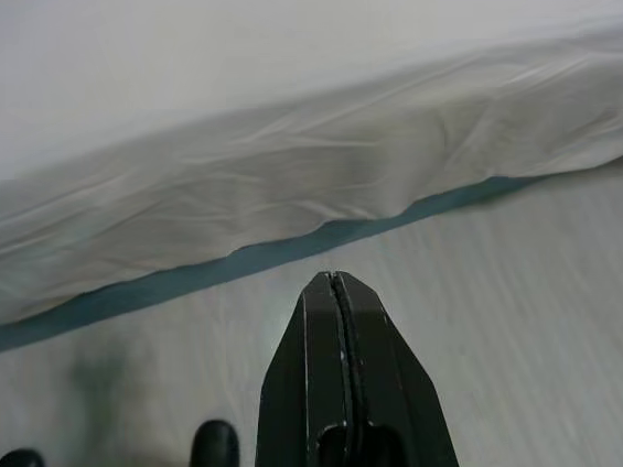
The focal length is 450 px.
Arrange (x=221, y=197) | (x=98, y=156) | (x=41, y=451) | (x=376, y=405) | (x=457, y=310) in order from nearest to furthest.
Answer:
(x=376, y=405) → (x=98, y=156) → (x=221, y=197) → (x=41, y=451) → (x=457, y=310)

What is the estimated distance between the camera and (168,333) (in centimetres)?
74.2

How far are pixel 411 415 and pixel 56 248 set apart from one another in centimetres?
42.2

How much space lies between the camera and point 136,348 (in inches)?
28.68

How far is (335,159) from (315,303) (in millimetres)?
370

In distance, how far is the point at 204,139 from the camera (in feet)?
1.199

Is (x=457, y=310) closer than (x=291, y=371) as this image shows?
No

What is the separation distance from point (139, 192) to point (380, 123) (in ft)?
0.761

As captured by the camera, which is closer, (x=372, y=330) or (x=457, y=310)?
(x=372, y=330)

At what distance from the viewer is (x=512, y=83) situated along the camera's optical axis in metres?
0.440

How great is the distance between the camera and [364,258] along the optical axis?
0.812 metres

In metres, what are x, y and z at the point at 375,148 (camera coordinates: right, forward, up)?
(0.065, 0.456, 0.088)

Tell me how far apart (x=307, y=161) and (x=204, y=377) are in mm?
462

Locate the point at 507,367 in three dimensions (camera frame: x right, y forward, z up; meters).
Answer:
(0.354, 0.817, -0.242)

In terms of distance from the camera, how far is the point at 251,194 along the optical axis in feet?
1.484

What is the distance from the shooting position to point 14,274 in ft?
1.372

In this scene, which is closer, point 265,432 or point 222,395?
point 265,432

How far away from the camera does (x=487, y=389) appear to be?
2.600ft

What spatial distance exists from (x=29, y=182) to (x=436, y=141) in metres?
0.386

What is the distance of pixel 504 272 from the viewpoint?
881mm

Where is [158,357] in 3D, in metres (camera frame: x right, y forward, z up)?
(-0.255, 0.730, -0.206)

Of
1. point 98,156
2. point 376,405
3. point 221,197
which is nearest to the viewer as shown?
point 376,405

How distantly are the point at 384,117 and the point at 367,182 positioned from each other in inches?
4.30
